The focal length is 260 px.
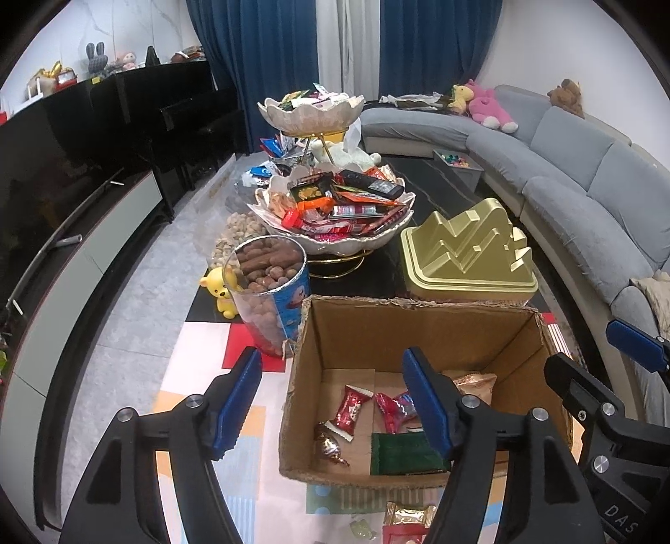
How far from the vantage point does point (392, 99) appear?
1.575 m

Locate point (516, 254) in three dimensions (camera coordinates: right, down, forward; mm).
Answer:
(251, -41, 283)

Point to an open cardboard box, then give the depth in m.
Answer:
(418, 330), 0.238 m

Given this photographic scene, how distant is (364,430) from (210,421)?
0.243 m

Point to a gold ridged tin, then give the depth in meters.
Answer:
(464, 255), 0.288 meters

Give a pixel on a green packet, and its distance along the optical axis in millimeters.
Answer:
(404, 454), 228 millimeters

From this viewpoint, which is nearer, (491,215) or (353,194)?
(491,215)

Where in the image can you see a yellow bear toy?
(220, 288)

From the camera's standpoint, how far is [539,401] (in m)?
0.170

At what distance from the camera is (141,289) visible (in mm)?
1022

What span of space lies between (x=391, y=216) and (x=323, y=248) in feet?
0.410

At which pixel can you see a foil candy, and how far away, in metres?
(331, 448), 0.243 metres

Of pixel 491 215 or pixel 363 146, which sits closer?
pixel 491 215

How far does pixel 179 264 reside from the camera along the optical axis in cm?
112.5

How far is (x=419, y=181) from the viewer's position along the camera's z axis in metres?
0.718

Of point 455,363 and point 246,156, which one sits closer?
point 455,363

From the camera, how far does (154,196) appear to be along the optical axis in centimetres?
120.1

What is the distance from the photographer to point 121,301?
97.1 centimetres

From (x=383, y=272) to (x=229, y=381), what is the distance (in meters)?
0.396

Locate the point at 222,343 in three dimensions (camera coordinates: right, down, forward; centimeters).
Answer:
(-16.7, 9.1, 36.2)

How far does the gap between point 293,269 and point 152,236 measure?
150.1 centimetres

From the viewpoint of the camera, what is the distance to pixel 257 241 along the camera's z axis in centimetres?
31.0
